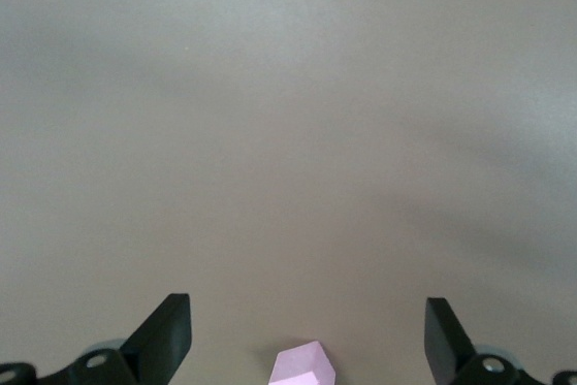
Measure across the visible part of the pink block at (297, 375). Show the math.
True span ≈ 8.6 cm
Edges: (271, 375), (334, 375)
Span in pixels = 334 - 271 = 63 px
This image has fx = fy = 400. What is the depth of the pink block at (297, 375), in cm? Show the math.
Distance from the camera = focal length × true span / span in pixels = 400 × 8.6 / 63 = 54.6 cm
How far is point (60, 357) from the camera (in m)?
0.605
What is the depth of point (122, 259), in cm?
55.1
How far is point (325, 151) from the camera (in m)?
0.484
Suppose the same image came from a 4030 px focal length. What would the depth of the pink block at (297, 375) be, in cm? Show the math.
Distance from the camera = focal length × true span / span in pixels = 4030 × 8.6 / 63 = 550.1 cm
